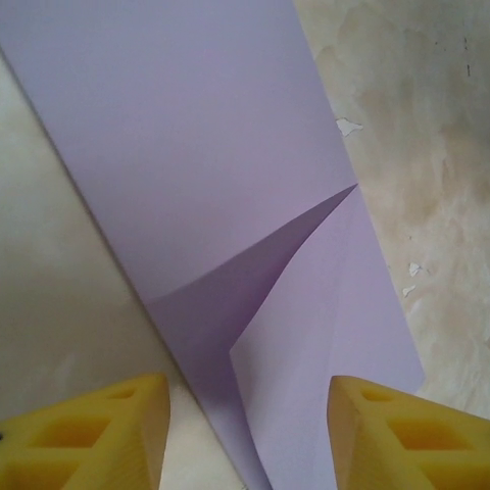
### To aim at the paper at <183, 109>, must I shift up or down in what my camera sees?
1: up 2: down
1

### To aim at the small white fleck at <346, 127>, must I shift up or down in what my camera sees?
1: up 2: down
1

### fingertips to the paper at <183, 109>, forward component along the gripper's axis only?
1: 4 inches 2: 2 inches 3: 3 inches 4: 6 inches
2

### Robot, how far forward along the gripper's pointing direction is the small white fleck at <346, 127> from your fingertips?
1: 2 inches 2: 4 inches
2

